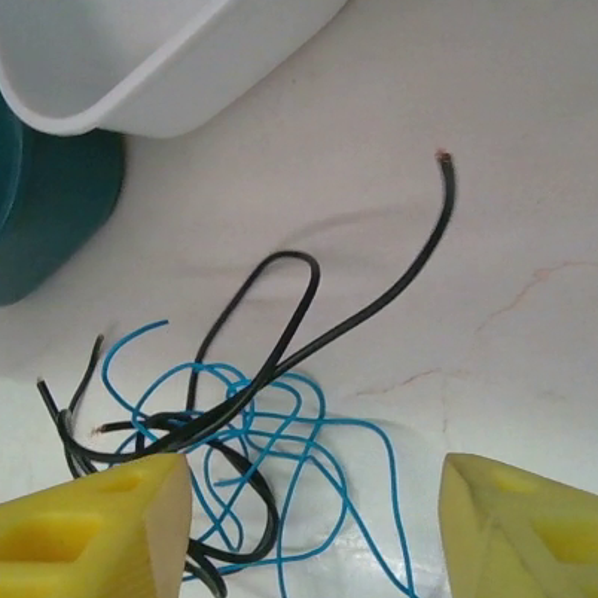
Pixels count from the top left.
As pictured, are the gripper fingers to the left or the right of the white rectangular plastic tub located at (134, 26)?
right
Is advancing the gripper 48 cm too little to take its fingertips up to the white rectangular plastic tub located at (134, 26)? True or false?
false
